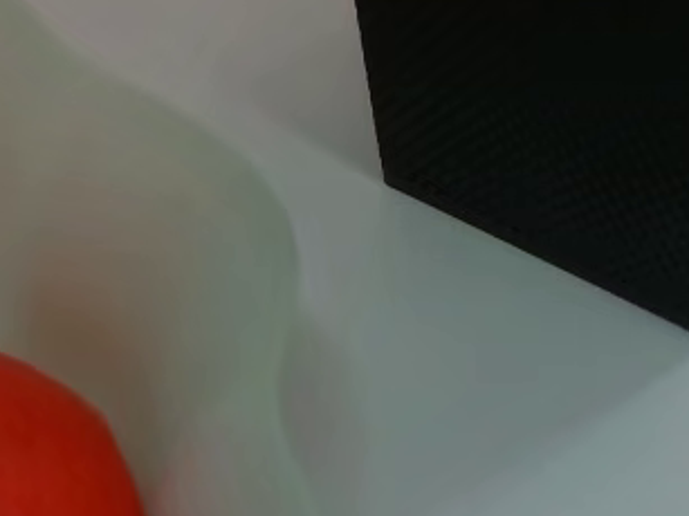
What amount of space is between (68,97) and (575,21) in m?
0.085

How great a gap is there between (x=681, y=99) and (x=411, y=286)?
7.9 centimetres

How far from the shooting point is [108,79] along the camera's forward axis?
8.89 inches

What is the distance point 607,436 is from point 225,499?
6.8 centimetres

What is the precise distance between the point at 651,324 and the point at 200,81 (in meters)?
0.103

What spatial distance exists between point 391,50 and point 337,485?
7.7cm

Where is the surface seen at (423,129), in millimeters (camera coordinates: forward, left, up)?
(239, -14, 22)

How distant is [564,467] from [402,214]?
59 mm

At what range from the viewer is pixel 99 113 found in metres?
0.225

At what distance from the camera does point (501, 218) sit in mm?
251

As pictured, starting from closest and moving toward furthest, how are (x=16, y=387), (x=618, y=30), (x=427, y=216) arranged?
(x=618, y=30), (x=16, y=387), (x=427, y=216)

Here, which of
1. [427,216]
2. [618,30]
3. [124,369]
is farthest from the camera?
[427,216]

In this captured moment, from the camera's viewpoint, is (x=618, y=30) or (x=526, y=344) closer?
(x=618, y=30)

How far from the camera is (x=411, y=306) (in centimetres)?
25.6

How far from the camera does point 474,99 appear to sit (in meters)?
0.220

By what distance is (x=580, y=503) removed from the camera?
9.27 inches

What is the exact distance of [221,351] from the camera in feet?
0.714

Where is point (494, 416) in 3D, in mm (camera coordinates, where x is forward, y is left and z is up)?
(244, -27, -29)

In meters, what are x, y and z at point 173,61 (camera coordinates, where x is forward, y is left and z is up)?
(0.285, 0.035, 0.040)

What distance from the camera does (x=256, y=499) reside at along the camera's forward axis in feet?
0.783

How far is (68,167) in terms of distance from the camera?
23.0 cm

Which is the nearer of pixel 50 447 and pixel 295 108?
pixel 50 447
